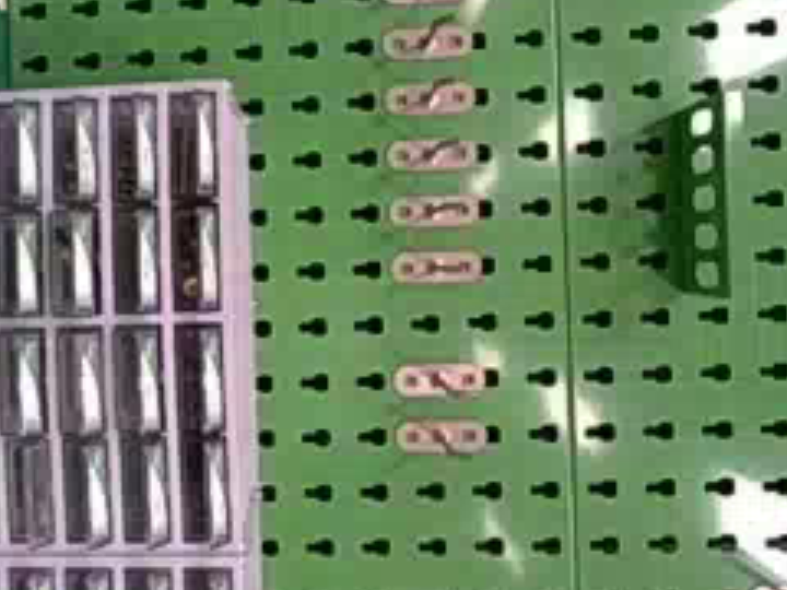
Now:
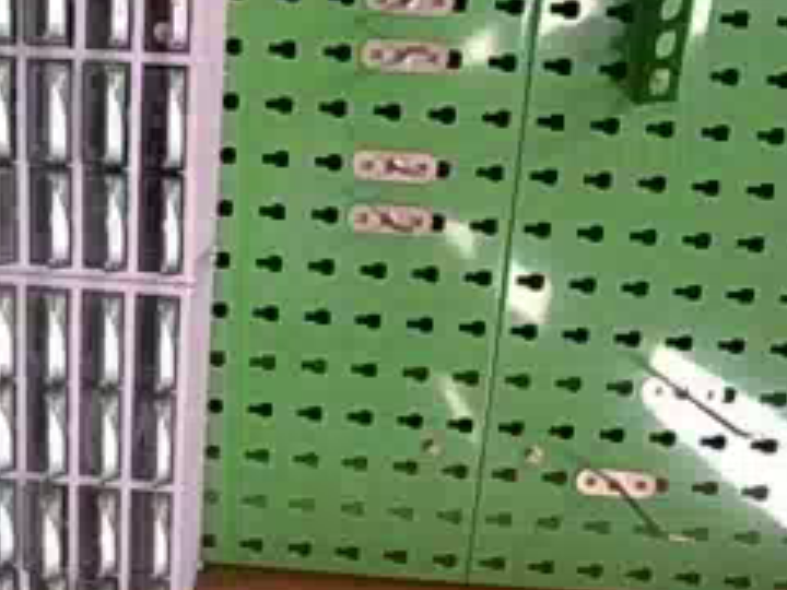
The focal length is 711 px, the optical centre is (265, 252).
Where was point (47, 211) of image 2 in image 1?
[83, 486]
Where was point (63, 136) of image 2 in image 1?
[97, 405]
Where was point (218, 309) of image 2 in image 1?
[268, 548]
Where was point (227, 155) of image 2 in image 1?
[264, 384]
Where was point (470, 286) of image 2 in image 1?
[538, 500]
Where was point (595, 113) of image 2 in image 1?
[642, 305]
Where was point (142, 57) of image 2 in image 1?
[173, 318]
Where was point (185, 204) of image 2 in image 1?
[229, 467]
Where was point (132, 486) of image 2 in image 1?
out of view
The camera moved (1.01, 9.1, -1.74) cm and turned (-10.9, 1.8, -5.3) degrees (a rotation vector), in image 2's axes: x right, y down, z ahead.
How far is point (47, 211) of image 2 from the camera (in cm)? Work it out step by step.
Match in image 1: (83, 486)
Lens distortion: small
Without the rotation = (83, 486) rotated by (10.9, -1.8, 5.3) degrees = (53, 327)
Shift in y = 327 - 211 = 116 px
Pixels from centre = 327 - 252 = 75 px
Depth = (focal length * move down - pixels from centre * move ahead) / shift = (711 * 9.1 - 75 * (-1.74)) / 116 = (6470.1 - (-130.5)) / 116 = 6600.6 / 116 = 56.9 cm
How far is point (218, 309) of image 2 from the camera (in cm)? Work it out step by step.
Match in image 1: (268, 548)
Lens distortion: small
Without the rotation = (268, 548) rotated by (10.9, -1.8, 5.3) degrees = (226, 398)
Shift in y = 398 - 309 = 89 px
Pixels from centre = 398 - 252 = 146 px
Depth = (focal length * move down - pixels from centre * move ahead) / shift = (711 * 9.1 - 146 * (-1.74)) / 89 = (6470.1 - (-254.04)) / 89 = 6724.14 / 89 = 75.6 cm
